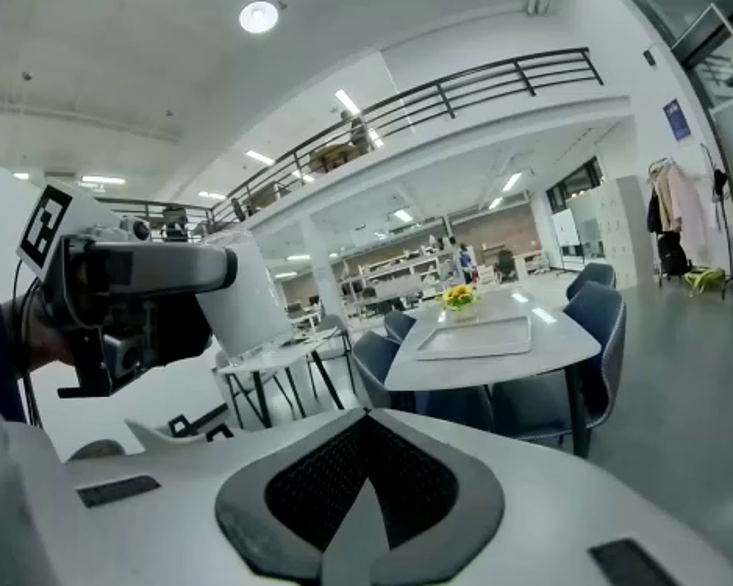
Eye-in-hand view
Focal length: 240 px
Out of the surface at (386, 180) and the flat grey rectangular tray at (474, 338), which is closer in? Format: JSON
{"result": "flat grey rectangular tray at (474, 338)"}
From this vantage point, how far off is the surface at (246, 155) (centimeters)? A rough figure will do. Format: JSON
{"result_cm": 586}
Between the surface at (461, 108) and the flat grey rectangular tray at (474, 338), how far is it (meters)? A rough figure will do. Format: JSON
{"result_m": 3.63}
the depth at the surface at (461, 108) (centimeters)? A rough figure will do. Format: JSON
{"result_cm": 280}
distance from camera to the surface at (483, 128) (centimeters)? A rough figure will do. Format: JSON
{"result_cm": 263}
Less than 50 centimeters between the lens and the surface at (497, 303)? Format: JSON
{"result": false}
